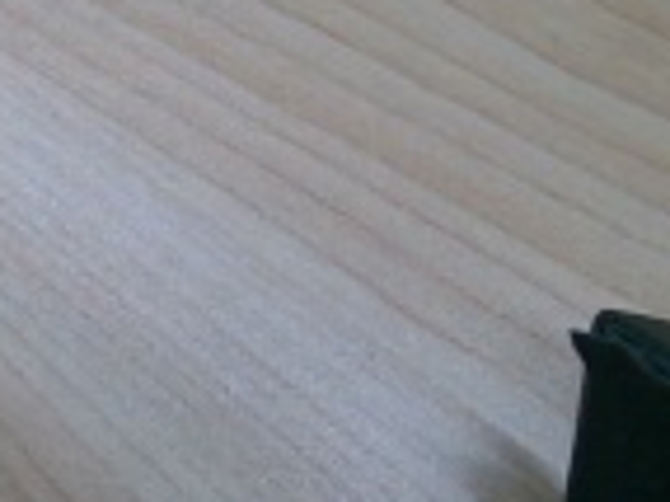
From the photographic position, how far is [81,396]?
0.11 m

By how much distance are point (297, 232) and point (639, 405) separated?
0.163 ft

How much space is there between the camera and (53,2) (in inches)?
5.37

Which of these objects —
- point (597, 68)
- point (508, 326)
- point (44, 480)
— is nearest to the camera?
point (44, 480)

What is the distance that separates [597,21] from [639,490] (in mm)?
82

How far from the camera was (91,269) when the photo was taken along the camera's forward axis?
117 millimetres

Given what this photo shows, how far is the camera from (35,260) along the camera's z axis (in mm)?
116

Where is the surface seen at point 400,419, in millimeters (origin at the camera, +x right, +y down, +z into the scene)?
(7, 19, 115)

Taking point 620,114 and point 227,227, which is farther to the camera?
point 620,114

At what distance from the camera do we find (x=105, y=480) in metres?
0.10

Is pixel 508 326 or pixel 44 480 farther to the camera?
pixel 508 326

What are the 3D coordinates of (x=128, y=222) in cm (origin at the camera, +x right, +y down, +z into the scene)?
(-2.5, -0.3, 12.1)

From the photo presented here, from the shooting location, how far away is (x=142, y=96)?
0.430ft

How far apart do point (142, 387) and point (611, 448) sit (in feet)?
0.16

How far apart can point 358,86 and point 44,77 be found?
1.61 inches

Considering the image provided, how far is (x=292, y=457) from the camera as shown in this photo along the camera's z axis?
11.1 centimetres

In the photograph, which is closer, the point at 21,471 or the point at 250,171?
the point at 21,471

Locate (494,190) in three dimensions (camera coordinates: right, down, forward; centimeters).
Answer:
(1.9, -0.7, 13.3)

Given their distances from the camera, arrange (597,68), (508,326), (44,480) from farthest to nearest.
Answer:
(597,68)
(508,326)
(44,480)

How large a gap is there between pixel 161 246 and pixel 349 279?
0.073 ft

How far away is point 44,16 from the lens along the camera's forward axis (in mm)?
135

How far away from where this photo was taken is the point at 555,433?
11.8cm
